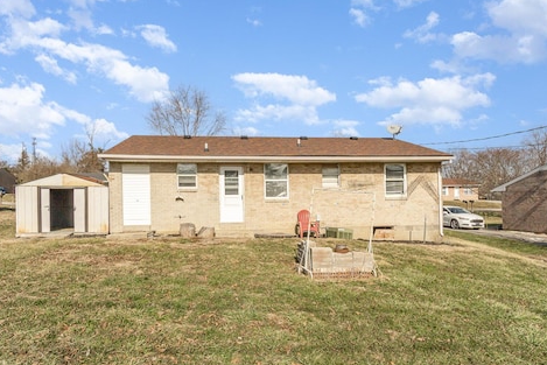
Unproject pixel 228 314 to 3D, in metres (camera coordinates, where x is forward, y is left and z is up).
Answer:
(5.71, 0.70, -2.02)

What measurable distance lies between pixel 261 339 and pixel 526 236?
22.2 meters

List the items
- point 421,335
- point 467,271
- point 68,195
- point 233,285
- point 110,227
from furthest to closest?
point 68,195
point 110,227
point 467,271
point 233,285
point 421,335

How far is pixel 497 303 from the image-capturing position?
7028 mm

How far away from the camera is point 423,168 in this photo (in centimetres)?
1487

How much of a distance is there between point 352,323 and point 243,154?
29.6ft

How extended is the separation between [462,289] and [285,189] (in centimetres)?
755

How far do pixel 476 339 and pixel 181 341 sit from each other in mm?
4123

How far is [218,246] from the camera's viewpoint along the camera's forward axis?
10.8 meters

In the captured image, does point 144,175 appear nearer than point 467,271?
No

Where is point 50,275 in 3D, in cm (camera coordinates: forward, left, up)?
(728, 444, -185)

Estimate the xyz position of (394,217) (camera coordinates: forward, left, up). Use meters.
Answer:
(14.67, -4.74, -1.37)

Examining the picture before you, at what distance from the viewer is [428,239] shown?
14704mm

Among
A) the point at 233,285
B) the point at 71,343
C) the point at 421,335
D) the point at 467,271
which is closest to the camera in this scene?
the point at 71,343

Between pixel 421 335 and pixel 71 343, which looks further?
pixel 421 335

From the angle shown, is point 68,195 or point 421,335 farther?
point 68,195

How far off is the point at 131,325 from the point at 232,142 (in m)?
10.9

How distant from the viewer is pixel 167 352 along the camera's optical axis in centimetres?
450

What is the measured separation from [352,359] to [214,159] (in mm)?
9783

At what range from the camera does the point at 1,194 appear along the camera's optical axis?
36.9 meters

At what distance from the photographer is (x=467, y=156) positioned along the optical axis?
69284 mm

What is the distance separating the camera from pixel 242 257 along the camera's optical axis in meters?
9.50

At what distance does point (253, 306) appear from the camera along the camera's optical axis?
20.0 feet
